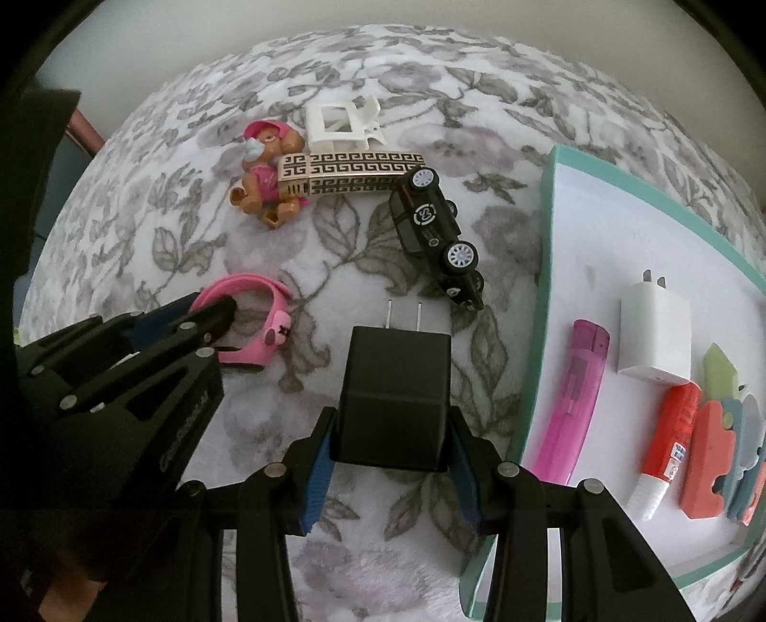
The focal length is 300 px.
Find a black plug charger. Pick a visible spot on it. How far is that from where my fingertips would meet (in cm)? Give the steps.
Where the fingertips would meet: pixel (391, 418), depth ≈ 12.9 cm
Black plug charger: pixel (394, 387), depth ≈ 9.9 cm
Ahead = object depth - fingertip depth = 9.9 - 12.9 = -3.0 cm
Right of the fingertips ≈ 0.1 cm
Down from the fingertips ≈ -2.0 cm
Total distance = √(ahead² + right² + down²) = √((-3.0)² + 0.1² + (-2.0)²) = 3.6 cm
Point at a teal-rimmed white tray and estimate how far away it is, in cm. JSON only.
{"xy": [545, 268], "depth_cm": 11.0}
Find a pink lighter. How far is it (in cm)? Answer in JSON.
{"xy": [577, 396], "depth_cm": 10.8}
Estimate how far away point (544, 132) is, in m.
0.15
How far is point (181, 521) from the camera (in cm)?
4.8
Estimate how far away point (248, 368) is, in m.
0.14
